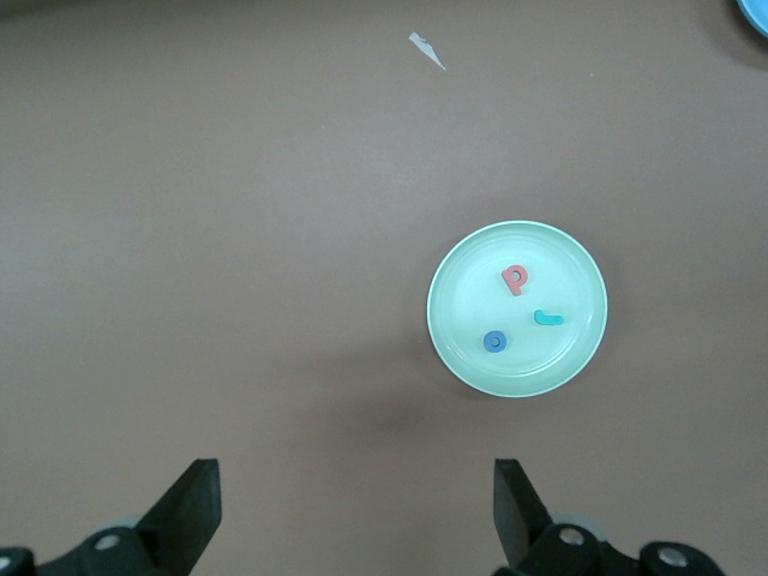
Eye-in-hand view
Q: Along the direction of approach, how far does the green plate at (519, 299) lie ahead of the tips?
A. 21.8 inches B. 9.8 inches C. 14.6 inches
A: C. 14.6 inches
Q: Estimate the sideways and vertical offset of the green plate from the gripper's line of sight.
A. left 6.3 inches, down 0.9 inches B. right 6.3 inches, up 0.9 inches C. right 6.3 inches, down 0.9 inches D. left 6.3 inches, up 0.9 inches
A: B. right 6.3 inches, up 0.9 inches
